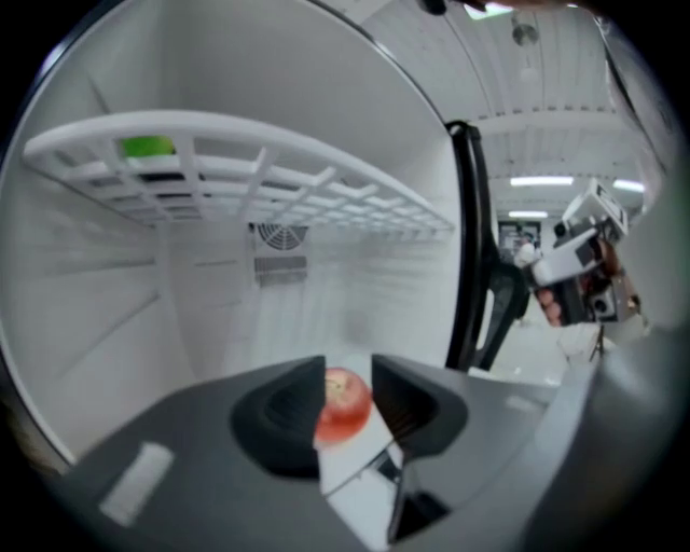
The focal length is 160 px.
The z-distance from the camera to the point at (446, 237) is 219 millimeters.
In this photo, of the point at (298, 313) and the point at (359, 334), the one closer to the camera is the point at (298, 313).
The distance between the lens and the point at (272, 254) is 237 millimeters.
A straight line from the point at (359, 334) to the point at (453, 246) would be 275 millimeters long.
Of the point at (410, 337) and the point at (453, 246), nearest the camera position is the point at (453, 246).
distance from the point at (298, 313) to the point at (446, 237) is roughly 271 millimeters
